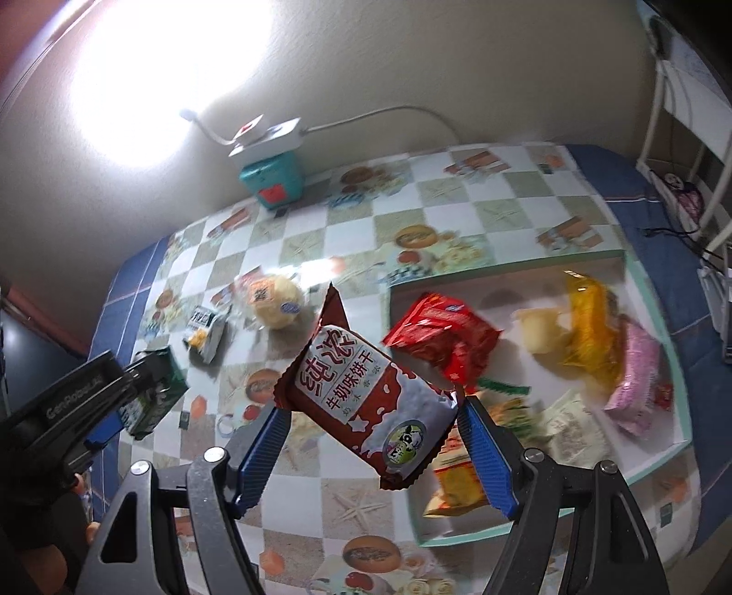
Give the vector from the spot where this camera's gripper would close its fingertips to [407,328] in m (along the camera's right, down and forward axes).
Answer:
(0.030, -0.031, 0.110)

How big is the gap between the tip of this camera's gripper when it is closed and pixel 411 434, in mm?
36

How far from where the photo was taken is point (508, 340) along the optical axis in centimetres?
24.5

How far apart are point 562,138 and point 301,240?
20.55 inches

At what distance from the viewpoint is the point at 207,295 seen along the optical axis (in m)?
0.377

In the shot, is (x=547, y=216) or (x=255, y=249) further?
(x=255, y=249)

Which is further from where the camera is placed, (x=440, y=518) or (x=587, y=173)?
(x=587, y=173)

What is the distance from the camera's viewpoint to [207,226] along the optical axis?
1.536ft

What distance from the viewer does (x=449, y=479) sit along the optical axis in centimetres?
17.4

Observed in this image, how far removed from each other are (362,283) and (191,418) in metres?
0.273

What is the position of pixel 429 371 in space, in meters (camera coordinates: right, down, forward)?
(0.054, 0.045, 0.251)

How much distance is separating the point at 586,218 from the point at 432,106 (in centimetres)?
28.9

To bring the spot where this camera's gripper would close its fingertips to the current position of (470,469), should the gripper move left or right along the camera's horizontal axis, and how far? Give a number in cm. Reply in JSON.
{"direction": "right", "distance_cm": 7.1}

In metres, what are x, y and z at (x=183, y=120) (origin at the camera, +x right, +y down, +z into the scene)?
(-0.313, -0.338, 0.298)

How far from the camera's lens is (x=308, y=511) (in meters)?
0.217

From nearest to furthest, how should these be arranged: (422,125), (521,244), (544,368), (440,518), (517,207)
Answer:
(440,518) → (544,368) → (521,244) → (517,207) → (422,125)

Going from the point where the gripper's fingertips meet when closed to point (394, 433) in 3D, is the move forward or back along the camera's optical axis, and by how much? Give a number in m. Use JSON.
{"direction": "back", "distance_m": 0.032}

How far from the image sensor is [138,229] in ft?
1.581

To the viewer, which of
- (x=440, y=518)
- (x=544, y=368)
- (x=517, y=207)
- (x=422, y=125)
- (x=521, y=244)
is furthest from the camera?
(x=422, y=125)

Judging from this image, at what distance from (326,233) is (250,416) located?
252mm

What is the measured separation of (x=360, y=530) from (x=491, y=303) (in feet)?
0.824

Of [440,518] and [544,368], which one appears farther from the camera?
[544,368]

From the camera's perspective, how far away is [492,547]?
0.545 ft

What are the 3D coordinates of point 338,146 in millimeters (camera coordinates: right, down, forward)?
(-55, -297, 405)

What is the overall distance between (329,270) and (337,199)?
140mm

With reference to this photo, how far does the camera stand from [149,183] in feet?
1.280

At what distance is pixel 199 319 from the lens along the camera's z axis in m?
0.323
